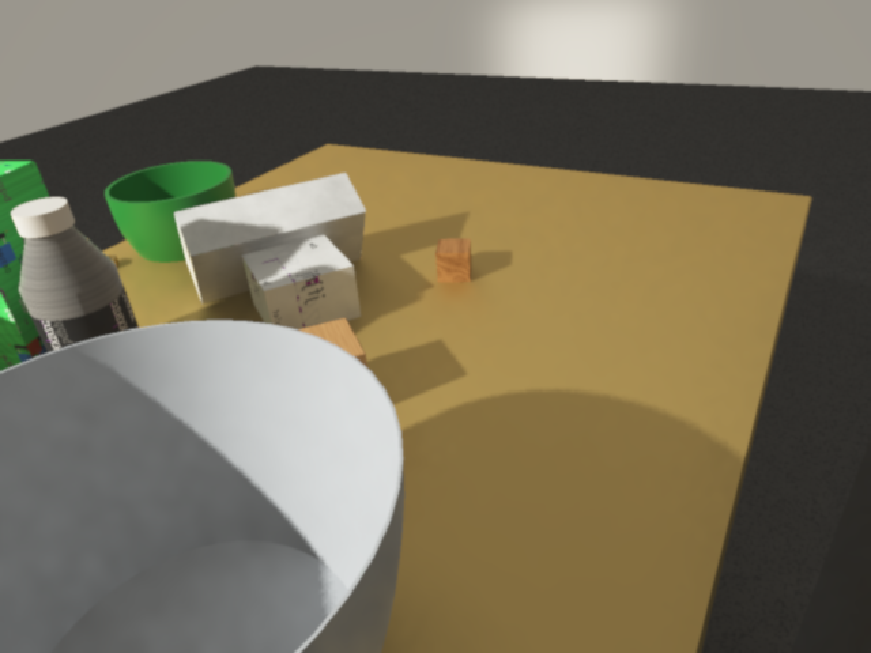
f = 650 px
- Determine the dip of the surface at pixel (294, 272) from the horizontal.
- 0 deg.
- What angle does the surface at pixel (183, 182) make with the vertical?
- 4 deg.
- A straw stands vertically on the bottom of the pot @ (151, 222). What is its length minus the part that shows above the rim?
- 6.5 centimeters.
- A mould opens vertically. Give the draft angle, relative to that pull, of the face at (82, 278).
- 26 deg.
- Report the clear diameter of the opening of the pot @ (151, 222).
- 11.7 centimeters.
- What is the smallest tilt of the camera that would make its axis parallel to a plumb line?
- 58 deg.
